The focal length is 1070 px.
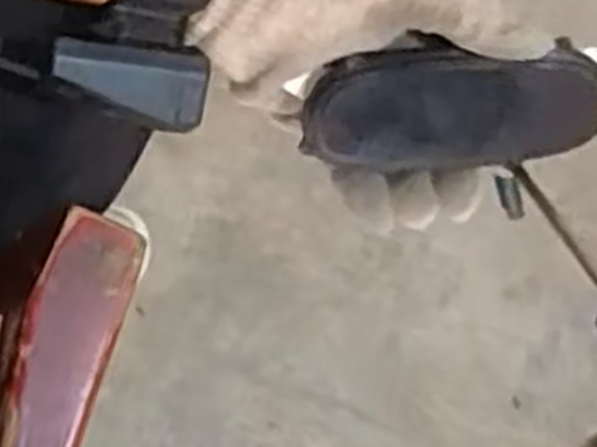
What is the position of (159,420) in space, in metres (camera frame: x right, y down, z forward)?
(-0.120, 0.170, 0.922)

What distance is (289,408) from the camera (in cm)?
93.8

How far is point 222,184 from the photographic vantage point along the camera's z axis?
3.148 feet

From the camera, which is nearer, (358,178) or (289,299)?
(358,178)

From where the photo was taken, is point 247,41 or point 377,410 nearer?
point 247,41

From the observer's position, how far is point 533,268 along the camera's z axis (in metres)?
0.991

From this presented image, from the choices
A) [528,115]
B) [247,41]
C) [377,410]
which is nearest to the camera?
[247,41]

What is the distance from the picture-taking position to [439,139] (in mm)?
486

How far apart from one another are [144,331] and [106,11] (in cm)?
53.2

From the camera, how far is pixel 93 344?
0.919 feet

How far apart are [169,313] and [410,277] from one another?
214 millimetres

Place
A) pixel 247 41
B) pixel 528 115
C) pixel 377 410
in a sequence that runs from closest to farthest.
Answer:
1. pixel 247 41
2. pixel 528 115
3. pixel 377 410

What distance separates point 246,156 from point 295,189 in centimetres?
5.3

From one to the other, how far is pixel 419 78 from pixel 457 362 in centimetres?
53.5

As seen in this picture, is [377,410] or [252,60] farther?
[377,410]

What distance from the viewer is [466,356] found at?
97.4 centimetres

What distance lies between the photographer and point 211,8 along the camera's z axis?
0.444 m

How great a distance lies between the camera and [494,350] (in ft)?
3.219

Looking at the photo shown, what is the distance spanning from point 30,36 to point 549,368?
656mm

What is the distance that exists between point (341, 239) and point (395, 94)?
50.1cm

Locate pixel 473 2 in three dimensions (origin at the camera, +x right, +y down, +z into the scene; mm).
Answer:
(70, -91, 454)

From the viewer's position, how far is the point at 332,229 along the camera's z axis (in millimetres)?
972

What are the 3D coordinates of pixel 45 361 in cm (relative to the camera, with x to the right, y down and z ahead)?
(-6.6, 3.6, 27.5)
